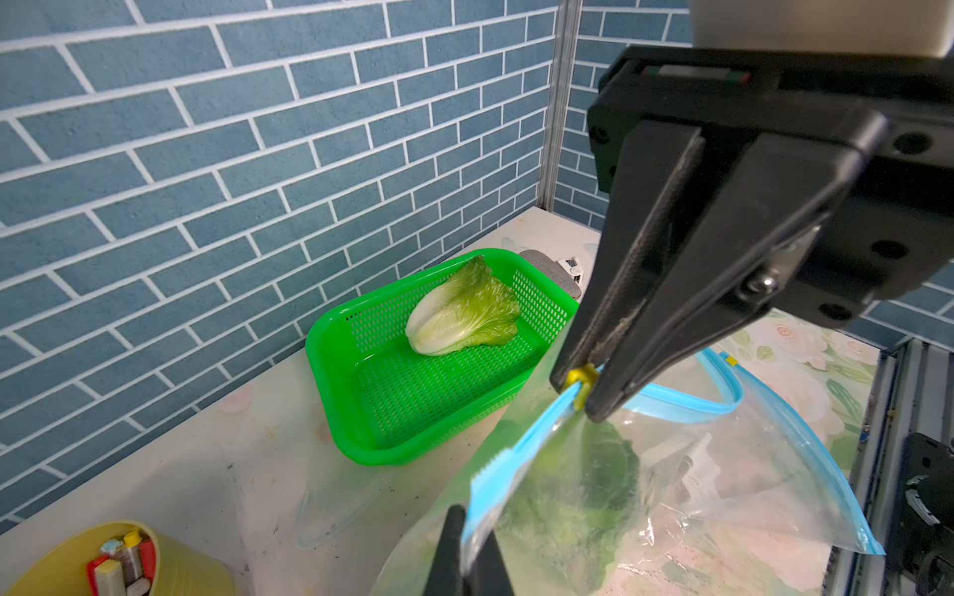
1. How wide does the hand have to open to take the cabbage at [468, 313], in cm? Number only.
11.0
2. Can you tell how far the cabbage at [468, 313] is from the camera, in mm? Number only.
515
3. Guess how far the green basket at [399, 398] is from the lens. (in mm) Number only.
512
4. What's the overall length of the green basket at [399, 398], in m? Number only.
0.363
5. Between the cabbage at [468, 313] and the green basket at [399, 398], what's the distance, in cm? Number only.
16.1
